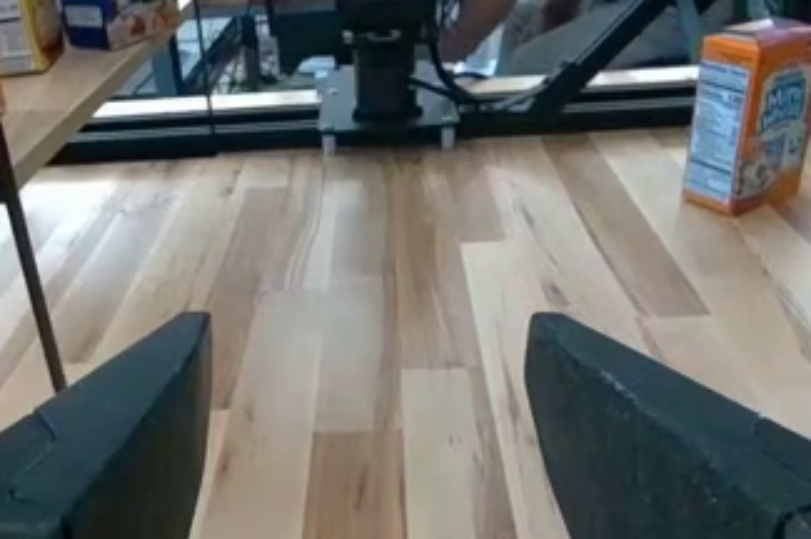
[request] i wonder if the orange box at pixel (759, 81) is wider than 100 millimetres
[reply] nope
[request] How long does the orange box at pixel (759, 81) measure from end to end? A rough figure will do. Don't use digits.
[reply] one hundred twenty-eight millimetres
